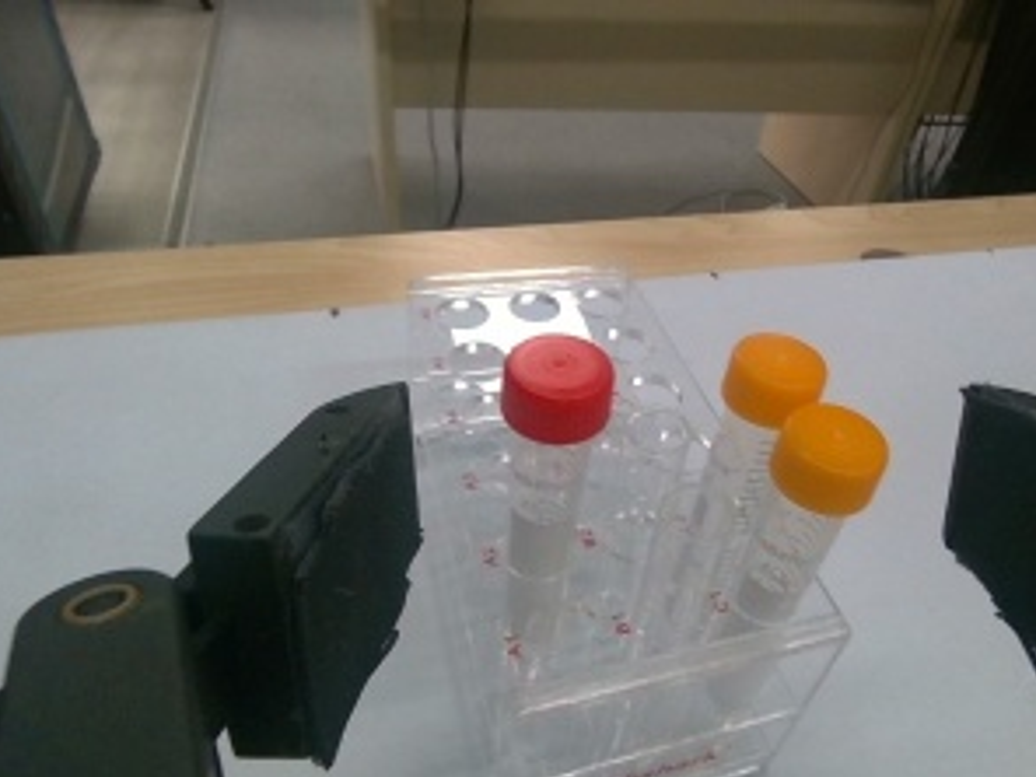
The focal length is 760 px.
The range from the camera to the red cap is 14.1 centimetres.
The red cap measures 2.0 centimetres across.
